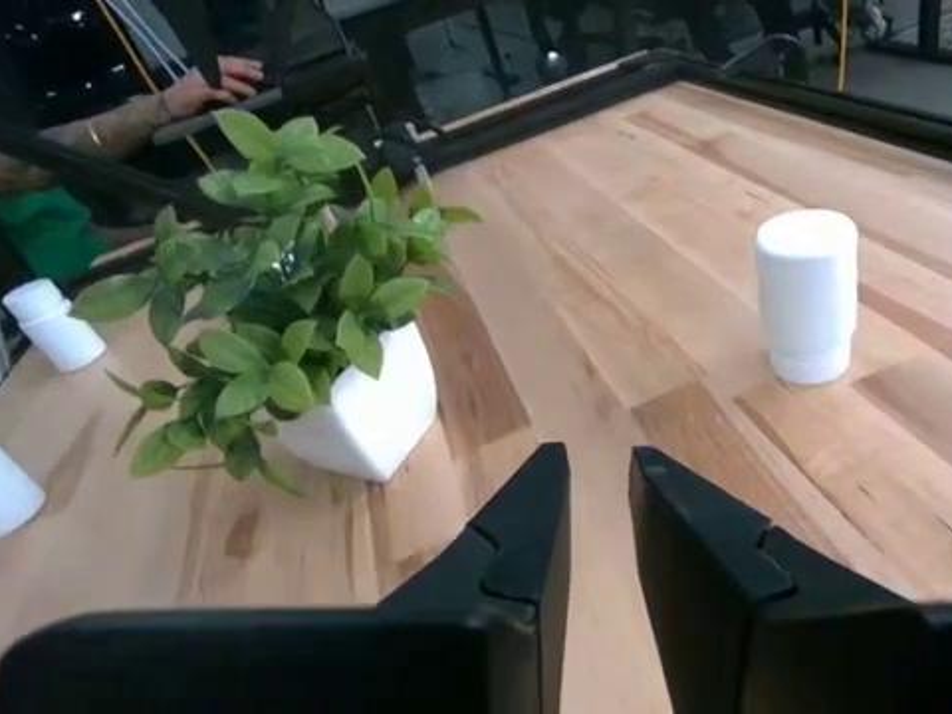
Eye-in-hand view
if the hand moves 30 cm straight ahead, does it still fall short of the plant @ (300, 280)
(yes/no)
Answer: No
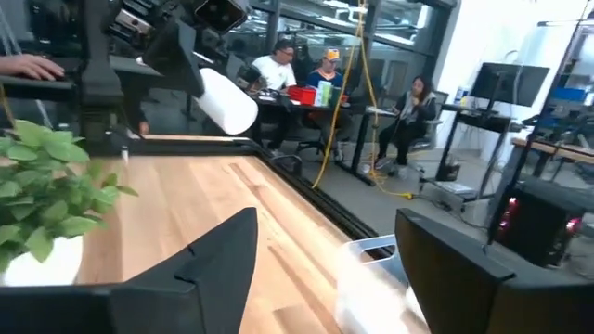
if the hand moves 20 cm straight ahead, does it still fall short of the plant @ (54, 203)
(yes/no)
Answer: No
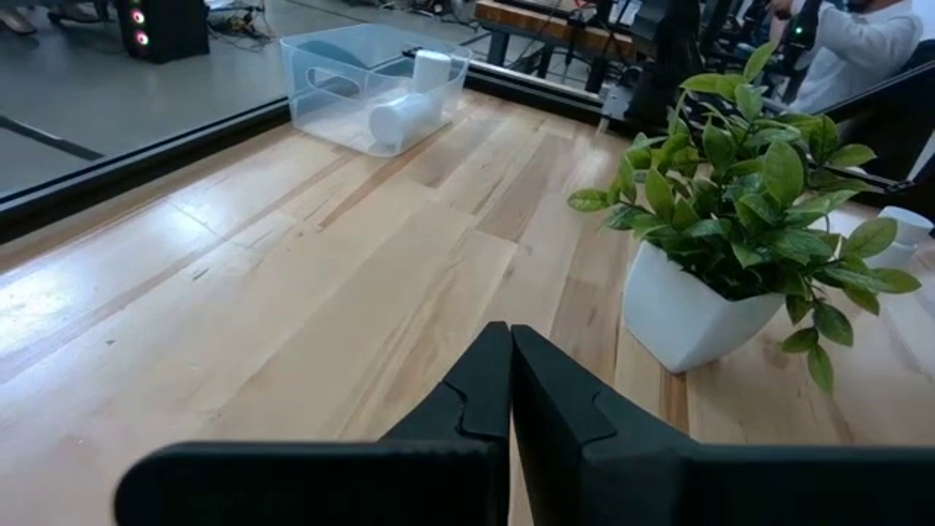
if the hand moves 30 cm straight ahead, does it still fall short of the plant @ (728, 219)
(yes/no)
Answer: No
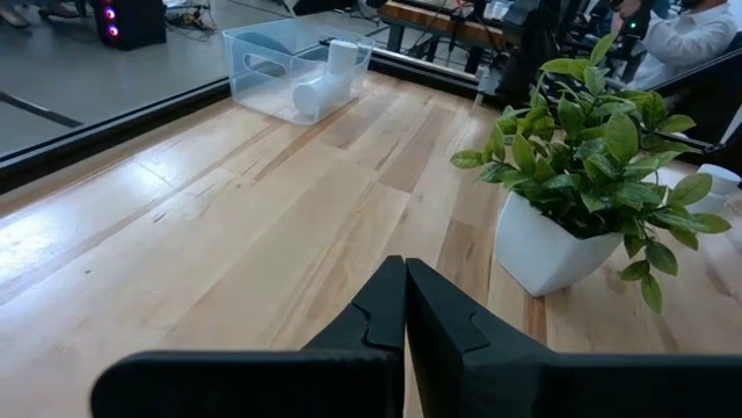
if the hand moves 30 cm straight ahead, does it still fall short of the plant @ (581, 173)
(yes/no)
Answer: No
